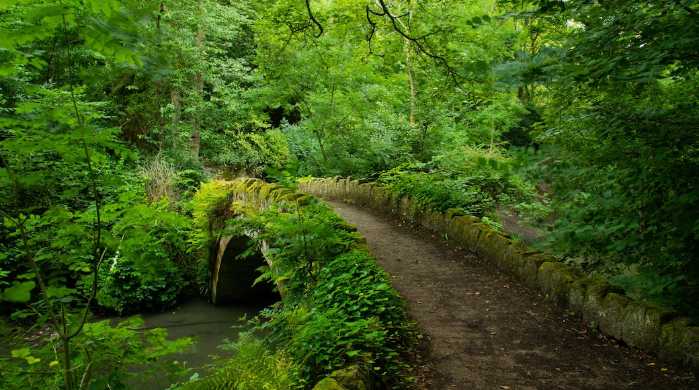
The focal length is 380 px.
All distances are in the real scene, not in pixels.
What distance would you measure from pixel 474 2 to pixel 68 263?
32.5ft

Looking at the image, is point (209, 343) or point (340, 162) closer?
point (209, 343)

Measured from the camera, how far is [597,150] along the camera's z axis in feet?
12.2

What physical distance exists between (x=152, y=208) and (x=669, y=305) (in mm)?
4658

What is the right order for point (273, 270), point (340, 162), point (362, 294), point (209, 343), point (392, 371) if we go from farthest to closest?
point (340, 162)
point (209, 343)
point (273, 270)
point (362, 294)
point (392, 371)

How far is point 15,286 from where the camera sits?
4.07ft

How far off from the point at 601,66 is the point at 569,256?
277cm

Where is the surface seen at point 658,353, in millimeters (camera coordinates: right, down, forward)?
(2586, 1325, 3205)

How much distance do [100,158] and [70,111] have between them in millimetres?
293

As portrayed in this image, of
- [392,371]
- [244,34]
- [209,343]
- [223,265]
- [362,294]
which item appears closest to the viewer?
[392,371]

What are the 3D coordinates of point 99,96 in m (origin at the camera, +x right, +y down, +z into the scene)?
(-9.07, -3.57, 13.88)

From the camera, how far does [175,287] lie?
12.0m

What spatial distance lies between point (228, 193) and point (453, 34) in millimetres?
7603

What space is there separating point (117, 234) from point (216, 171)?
51.0 ft

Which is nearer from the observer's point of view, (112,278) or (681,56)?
(681,56)

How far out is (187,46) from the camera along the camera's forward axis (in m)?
13.7

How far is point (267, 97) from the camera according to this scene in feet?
44.7

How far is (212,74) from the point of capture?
15.6 metres

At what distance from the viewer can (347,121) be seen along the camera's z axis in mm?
13719

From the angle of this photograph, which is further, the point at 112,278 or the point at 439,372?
the point at 112,278

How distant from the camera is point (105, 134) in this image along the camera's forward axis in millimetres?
2039

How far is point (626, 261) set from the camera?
366cm

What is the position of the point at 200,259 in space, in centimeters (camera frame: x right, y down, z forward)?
(-503, 217, 1293)
